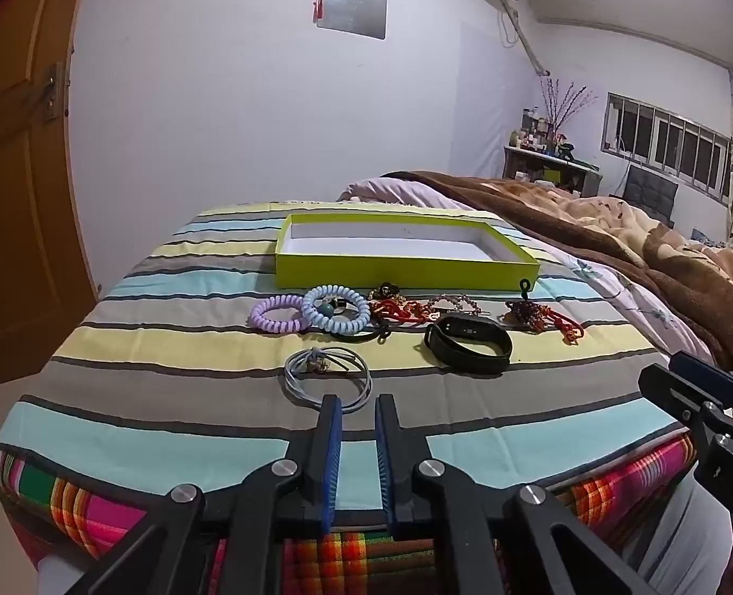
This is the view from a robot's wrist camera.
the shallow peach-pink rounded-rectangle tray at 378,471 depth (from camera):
not in frame
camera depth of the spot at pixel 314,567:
4.0 inches
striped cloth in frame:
yes
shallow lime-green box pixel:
403,268
